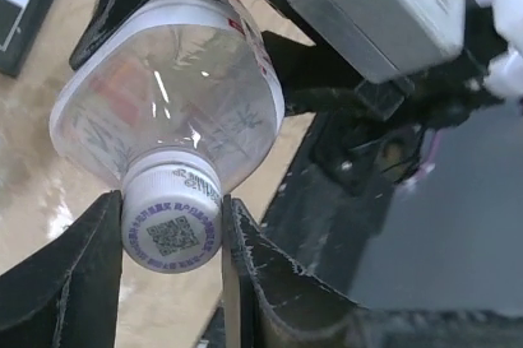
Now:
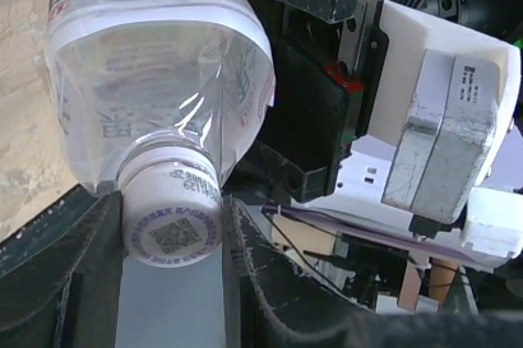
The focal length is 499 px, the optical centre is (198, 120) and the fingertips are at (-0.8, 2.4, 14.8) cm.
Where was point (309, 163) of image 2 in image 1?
[351, 80]
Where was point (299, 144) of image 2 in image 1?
[341, 66]
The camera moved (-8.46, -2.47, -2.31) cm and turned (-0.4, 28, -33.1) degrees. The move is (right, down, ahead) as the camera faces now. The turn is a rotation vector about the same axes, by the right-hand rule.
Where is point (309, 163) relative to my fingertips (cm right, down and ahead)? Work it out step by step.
In image 1: (351, 80)
Lens distortion: small
Corrected for the turn = (351, 80) rotated by (0.4, -28, 33.1) degrees = (113, 97)
Parallax in x = 113 − 309 = -196 px
Pixels from centre = 113 − 198 = -85 px
Depth = (focal length × move right − pixels from centre × move ahead) / parallax = (499 × (-8.46) − (-85) × (-2.31)) / (-196) = (-4221.54 − 196.35) / (-196) = -4417.89 / (-196) = 22.5 cm
Right of the camera = (x − centre x) × depth / focal length = (309 − 198) × 22.5 / 499 = 5.0 cm
Down from the camera = (y − centre y) × depth / focal length = (163 − 120) × 22.5 / 499 = 1.9 cm
Offset = (right, down, depth) − fingertips = (5.0, 1.9, 22.5) − (-0.8, 2.4, 14.8) = (5.8, -0.5, 7.7) cm
Would the fingertips close on that exact spot? no
